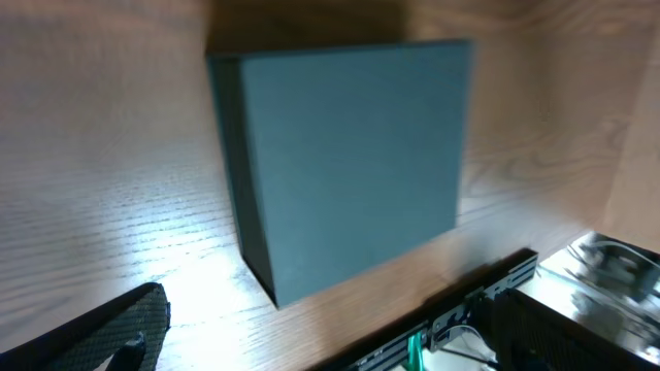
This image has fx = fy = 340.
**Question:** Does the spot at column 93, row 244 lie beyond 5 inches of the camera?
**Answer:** Yes.

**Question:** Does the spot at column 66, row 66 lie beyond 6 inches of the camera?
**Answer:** Yes.

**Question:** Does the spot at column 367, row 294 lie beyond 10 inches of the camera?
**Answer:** Yes.

